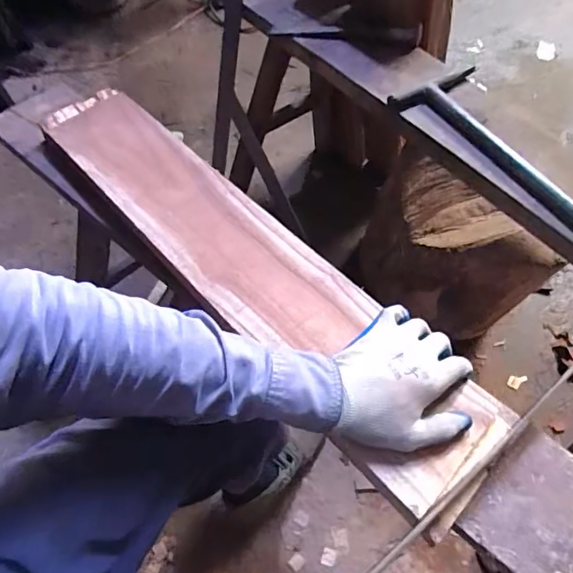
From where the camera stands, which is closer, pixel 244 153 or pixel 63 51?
pixel 244 153

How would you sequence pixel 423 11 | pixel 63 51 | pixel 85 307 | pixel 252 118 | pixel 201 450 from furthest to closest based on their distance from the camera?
1. pixel 63 51
2. pixel 252 118
3. pixel 423 11
4. pixel 201 450
5. pixel 85 307

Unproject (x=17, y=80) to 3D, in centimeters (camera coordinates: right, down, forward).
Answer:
(-81.5, -62.3, 143.8)

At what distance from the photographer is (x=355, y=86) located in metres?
0.744

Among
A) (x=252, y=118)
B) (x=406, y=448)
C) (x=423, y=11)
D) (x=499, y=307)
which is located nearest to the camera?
(x=406, y=448)

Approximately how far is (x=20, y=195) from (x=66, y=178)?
2.443 feet

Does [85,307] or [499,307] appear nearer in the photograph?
[85,307]

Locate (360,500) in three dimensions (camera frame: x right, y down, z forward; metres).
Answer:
(0.135, 0.394, 0.855)

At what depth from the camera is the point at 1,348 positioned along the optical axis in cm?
29.5

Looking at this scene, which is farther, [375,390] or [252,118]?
[252,118]

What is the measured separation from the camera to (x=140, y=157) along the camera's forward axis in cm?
60.3

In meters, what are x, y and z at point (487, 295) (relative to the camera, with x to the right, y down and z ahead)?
(0.361, 0.017, 0.840)

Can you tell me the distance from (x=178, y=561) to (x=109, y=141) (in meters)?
0.687

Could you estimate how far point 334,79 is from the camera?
76.7 centimetres

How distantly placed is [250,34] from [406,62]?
917 millimetres

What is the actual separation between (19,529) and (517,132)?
0.786 m

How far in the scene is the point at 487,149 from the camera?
0.657m

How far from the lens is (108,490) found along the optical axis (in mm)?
429

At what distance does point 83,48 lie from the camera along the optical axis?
57.41 inches

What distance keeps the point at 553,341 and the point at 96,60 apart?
1496mm

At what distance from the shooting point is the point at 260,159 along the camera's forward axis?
3.526ft

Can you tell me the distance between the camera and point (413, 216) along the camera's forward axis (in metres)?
0.846

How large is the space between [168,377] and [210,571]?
1.992 ft
